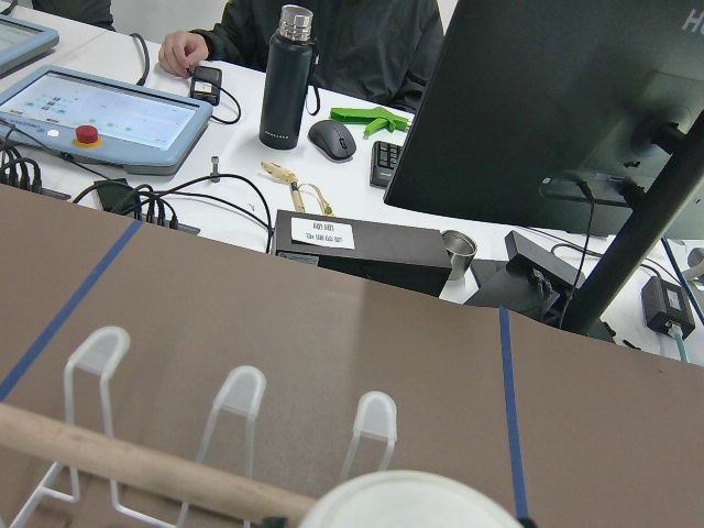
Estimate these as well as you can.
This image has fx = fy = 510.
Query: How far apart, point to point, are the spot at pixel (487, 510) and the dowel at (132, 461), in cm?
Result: I'd say 12.6 centimetres.
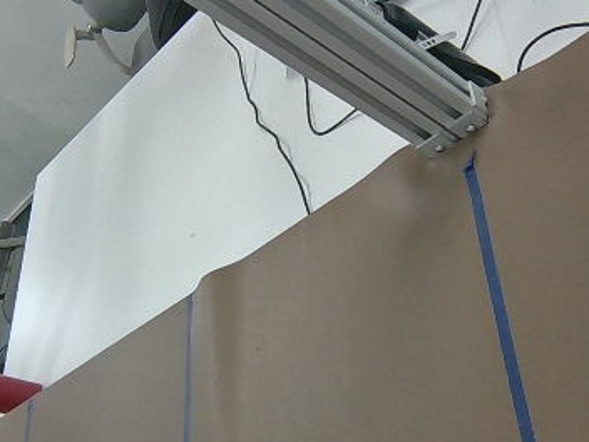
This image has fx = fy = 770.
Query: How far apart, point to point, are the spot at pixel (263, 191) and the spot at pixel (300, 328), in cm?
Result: I'd say 36.1 centimetres.
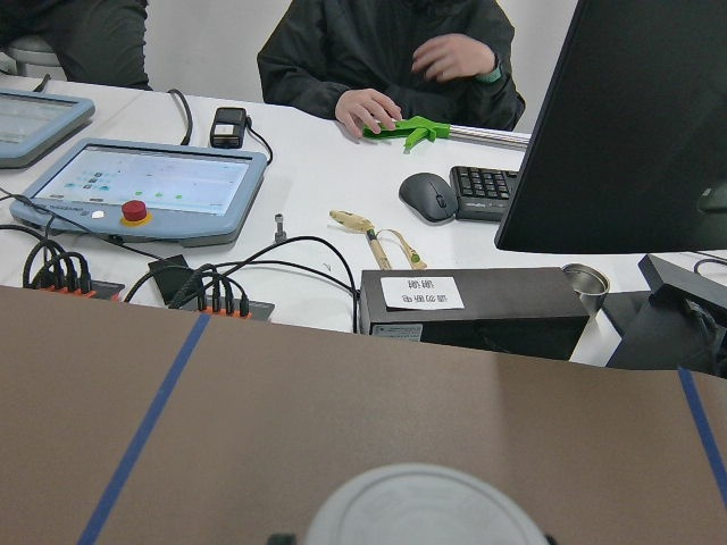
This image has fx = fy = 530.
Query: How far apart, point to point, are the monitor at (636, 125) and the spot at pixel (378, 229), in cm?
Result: I'd say 38.4 centimetres.
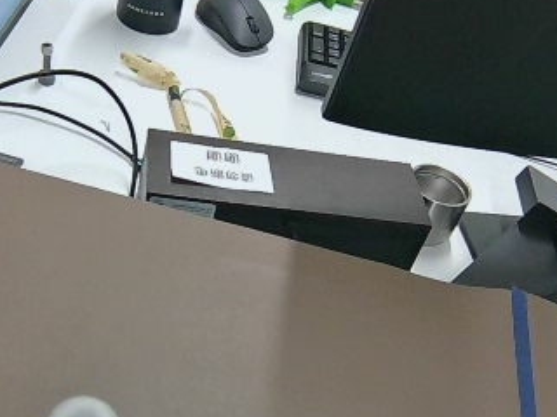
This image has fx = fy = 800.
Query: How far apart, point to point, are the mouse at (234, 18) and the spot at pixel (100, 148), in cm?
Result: I'd say 26.9 centimetres.
